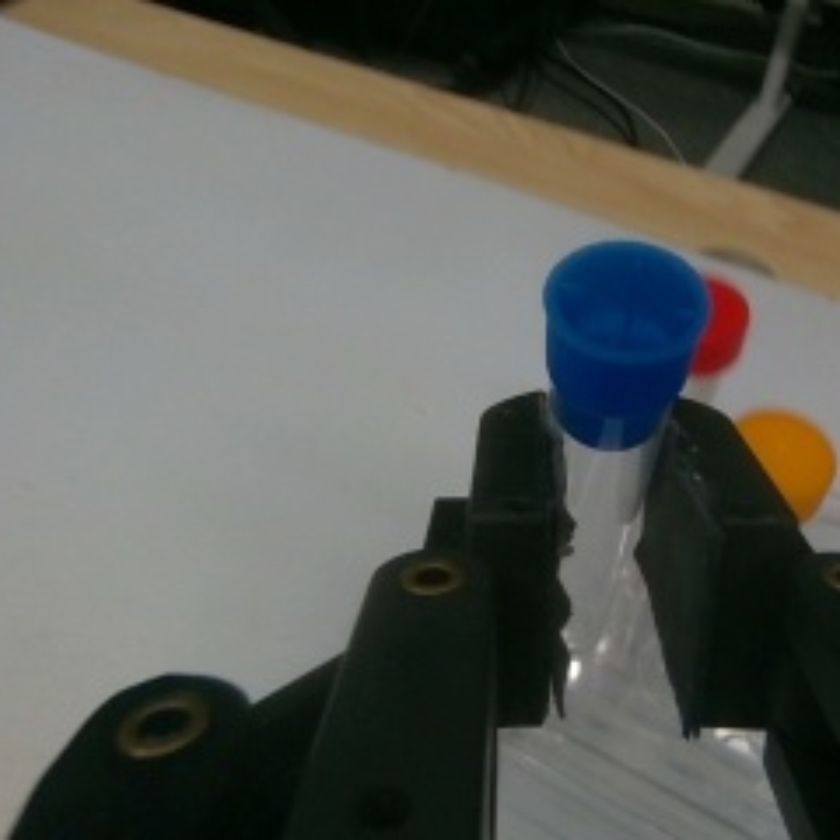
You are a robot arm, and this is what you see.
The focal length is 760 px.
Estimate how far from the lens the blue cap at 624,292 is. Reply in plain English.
Relative to the camera, the blue cap at 624,292 sits at a depth of 0.069 meters.
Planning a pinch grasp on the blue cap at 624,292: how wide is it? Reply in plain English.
For the blue cap at 624,292, the width is 0.013 meters.
